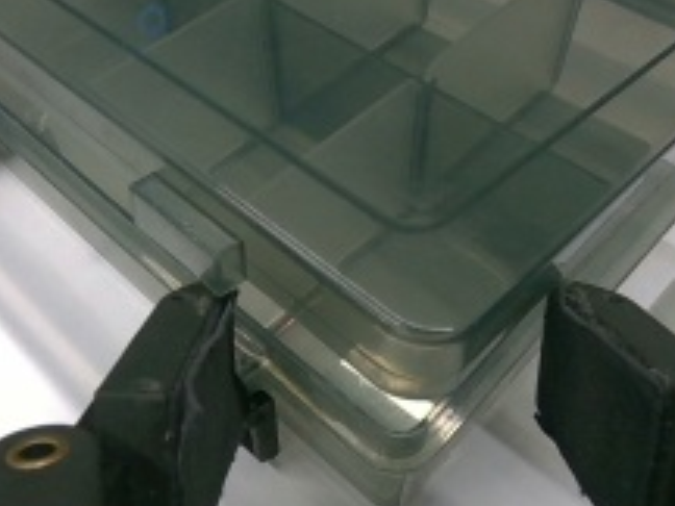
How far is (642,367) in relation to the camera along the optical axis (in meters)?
0.07

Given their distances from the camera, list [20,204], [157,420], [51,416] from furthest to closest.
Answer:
[20,204] → [51,416] → [157,420]

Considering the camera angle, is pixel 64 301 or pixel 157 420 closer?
pixel 157 420

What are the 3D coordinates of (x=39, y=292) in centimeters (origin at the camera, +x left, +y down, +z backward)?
(7.2, 1.0, -16.4)

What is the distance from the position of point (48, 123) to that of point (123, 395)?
76mm

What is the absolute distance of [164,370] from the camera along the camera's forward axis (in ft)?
0.24

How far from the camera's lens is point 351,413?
8.3 cm

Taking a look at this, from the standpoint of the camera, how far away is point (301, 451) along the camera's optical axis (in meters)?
0.14

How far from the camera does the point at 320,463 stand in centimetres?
13.6

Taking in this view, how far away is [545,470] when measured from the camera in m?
0.14

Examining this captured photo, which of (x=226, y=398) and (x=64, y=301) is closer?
(x=226, y=398)

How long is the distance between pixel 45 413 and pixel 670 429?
0.12 metres

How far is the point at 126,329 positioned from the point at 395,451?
93 millimetres

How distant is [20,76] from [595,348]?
11.2 cm

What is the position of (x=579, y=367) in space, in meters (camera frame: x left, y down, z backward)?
(-0.031, 0.014, -0.085)

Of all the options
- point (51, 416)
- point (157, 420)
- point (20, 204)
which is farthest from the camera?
point (20, 204)

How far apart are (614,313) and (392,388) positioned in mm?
29

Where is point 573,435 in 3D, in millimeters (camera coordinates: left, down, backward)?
(-30, 24, -86)

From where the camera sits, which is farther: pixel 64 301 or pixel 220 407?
pixel 64 301

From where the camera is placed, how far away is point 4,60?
0.432ft

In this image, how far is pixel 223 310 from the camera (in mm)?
89

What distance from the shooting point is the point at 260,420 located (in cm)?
10.4
